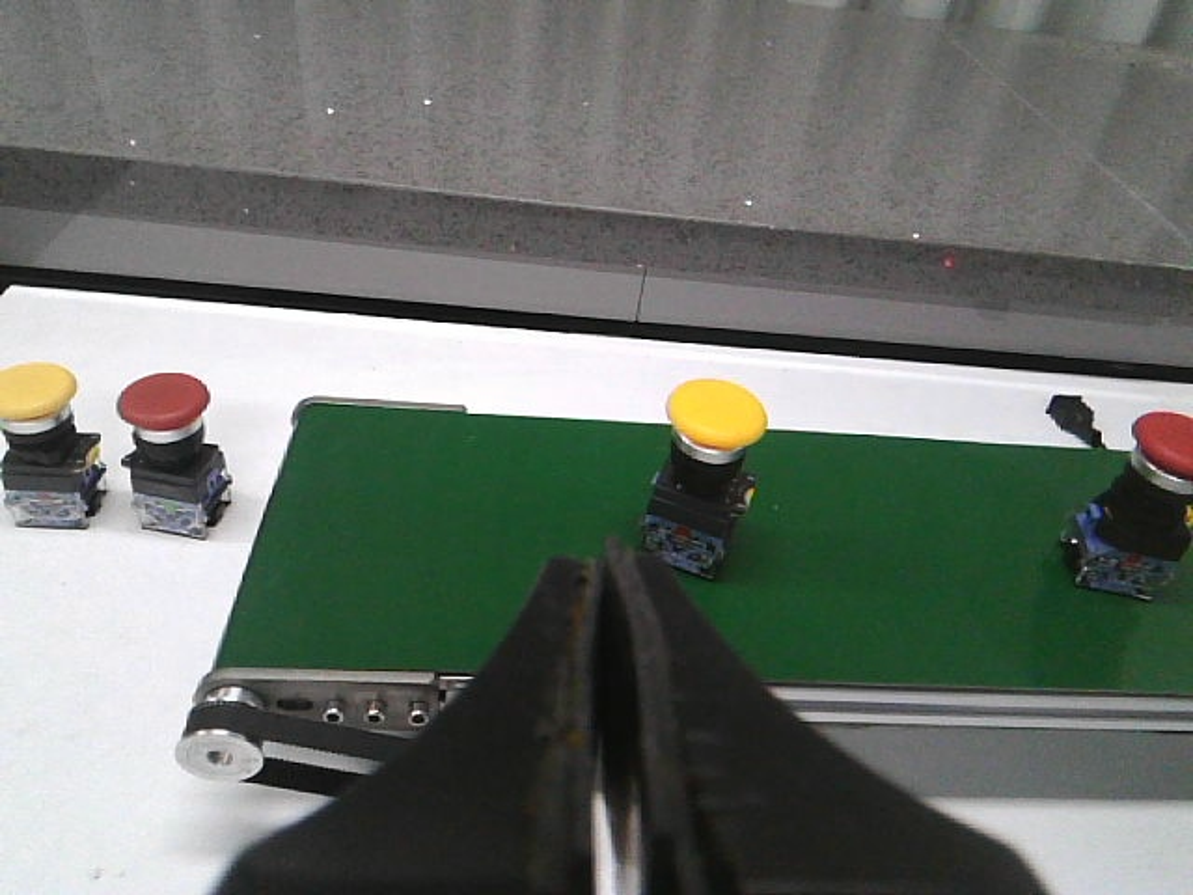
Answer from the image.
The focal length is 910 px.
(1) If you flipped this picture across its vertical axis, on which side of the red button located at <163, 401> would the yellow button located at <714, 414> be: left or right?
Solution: left
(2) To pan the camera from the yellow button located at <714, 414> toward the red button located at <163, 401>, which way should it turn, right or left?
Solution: left
